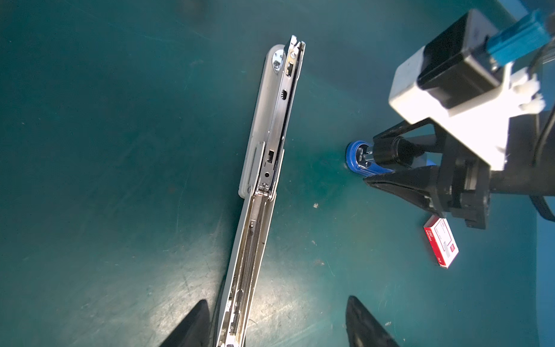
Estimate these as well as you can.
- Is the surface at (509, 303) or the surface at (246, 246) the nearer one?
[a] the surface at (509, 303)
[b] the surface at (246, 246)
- [b]
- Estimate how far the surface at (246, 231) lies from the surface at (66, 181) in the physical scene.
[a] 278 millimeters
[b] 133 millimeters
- [b]
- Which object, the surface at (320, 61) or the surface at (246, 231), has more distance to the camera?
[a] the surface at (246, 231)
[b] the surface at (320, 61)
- [b]
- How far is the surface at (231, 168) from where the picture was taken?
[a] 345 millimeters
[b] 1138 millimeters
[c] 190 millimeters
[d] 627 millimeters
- [c]
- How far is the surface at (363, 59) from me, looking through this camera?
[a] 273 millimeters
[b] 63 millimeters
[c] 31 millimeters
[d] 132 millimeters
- [a]
